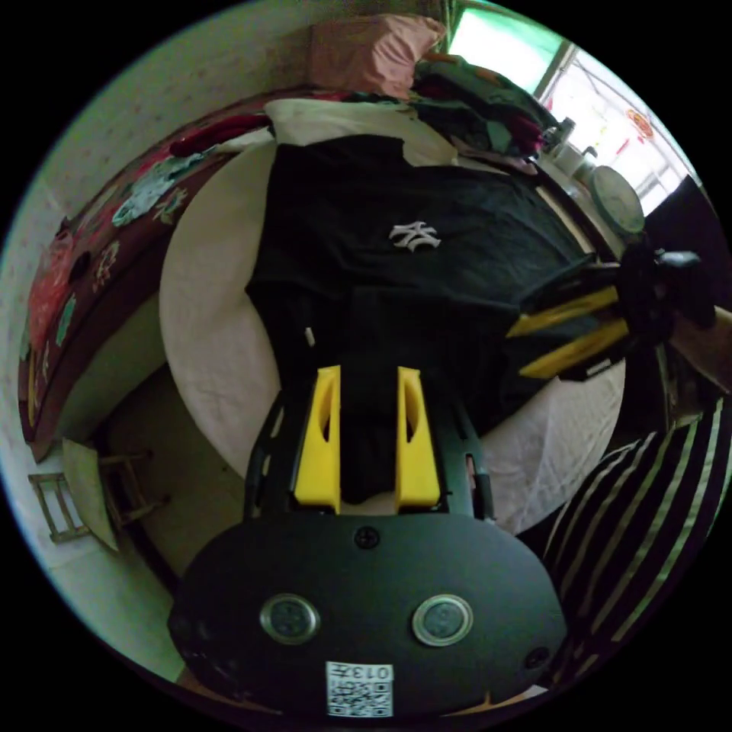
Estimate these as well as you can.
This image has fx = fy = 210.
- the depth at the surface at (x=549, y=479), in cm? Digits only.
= 22.3
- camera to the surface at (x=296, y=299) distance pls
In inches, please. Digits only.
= 8.7
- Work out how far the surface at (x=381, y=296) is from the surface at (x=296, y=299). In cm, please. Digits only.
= 9.6
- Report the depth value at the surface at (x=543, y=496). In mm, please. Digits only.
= 217
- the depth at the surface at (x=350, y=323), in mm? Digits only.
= 225
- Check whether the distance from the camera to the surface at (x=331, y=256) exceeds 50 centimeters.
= No.
